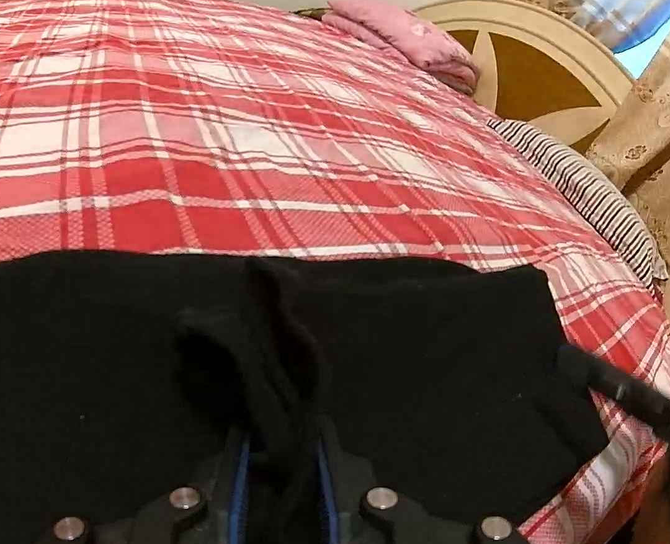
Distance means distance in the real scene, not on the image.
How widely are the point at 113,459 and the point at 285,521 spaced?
0.171ft

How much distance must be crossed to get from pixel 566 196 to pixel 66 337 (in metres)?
1.001

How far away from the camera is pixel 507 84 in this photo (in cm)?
122.4

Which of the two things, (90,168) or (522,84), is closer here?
(90,168)

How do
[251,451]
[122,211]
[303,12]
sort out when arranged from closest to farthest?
1. [251,451]
2. [122,211]
3. [303,12]

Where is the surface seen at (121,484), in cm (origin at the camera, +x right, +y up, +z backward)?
(-5.7, -5.7, -7.9)

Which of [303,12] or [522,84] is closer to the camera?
[522,84]

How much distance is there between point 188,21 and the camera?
1.749 feet

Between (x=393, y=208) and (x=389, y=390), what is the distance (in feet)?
0.541

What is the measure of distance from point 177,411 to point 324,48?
2.718 feet

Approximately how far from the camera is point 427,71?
3.621 feet

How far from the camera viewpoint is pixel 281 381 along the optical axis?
11.9 centimetres

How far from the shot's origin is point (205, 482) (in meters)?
0.074

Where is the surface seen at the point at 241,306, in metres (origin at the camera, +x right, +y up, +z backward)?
(-0.033, -0.012, -0.131)

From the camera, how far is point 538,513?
146 millimetres

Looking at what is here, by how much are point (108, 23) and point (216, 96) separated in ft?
1.067

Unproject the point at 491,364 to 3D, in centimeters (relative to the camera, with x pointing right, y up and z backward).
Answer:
(8.1, -4.4, -17.7)

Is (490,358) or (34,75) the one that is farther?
(34,75)

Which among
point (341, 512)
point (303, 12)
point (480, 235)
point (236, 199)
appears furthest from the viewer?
point (303, 12)

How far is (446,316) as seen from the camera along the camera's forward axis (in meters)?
0.176

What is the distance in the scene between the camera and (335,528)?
0.063 meters

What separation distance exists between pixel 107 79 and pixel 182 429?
301 millimetres

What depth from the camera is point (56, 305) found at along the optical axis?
0.098m
